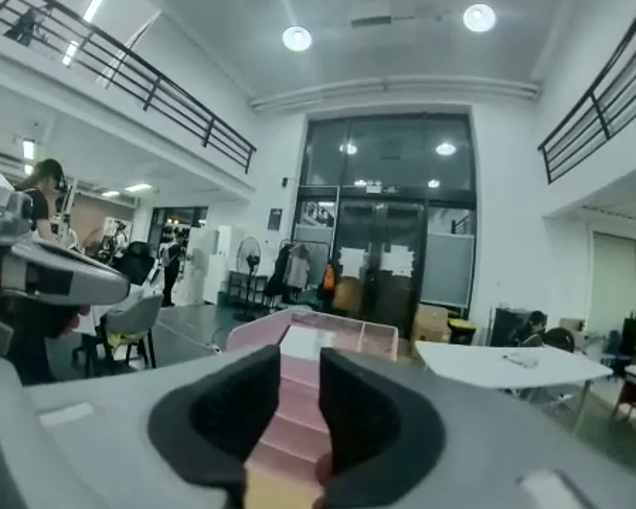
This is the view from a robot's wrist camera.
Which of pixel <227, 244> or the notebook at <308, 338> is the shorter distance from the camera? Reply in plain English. Checking pixel <227, 244> against the notebook at <308, 338>, the one with less depth is the notebook at <308, 338>.
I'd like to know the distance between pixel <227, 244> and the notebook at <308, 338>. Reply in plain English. The distance separating pixel <227, 244> and the notebook at <308, 338> is roughly 411.2 cm.
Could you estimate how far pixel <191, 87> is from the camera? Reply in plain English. Pixel <191, 87> sits 277.4 cm from the camera.
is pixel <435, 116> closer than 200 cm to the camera No.
